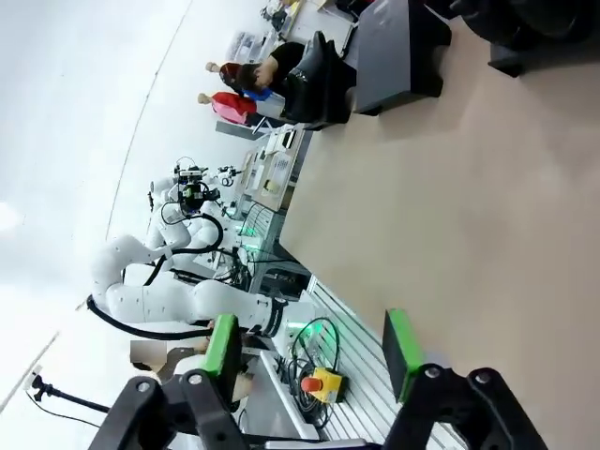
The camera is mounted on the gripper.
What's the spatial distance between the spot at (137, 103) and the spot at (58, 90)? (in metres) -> Going straight from the spot at (137, 103) to the spot at (58, 90) covers 1.22 m.
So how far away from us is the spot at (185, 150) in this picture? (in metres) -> The camera's distance to the spot at (185, 150) comes out to 4.11 m.
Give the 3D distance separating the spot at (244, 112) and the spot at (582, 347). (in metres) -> The estimated distance from the spot at (582, 347) to the spot at (244, 112) is 4.56 m.
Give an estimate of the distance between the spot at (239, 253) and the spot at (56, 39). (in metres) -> The segment joining the spot at (239, 253) and the spot at (56, 39) has a length of 4.20 m.
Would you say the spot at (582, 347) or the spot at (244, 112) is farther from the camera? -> Of the spot at (582, 347) and the spot at (244, 112), the one farther from the camera is the spot at (244, 112).
